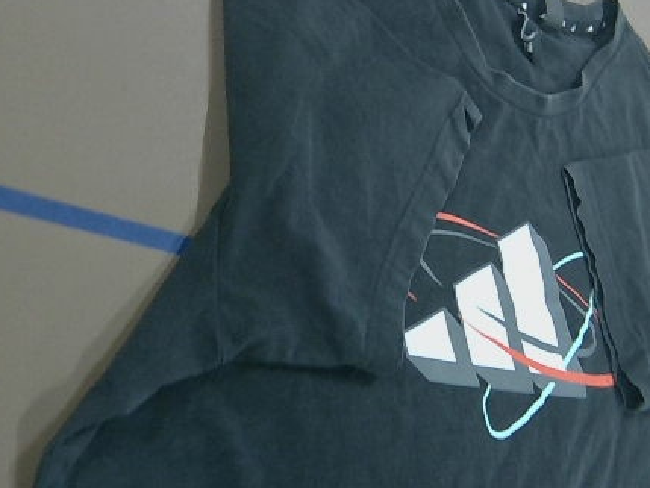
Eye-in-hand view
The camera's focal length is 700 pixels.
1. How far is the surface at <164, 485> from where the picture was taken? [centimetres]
~31.1 centimetres
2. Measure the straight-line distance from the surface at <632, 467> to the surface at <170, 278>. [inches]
~14.9 inches
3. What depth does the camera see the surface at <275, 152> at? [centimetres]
~36.1 centimetres
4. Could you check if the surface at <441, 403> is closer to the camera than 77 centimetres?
yes
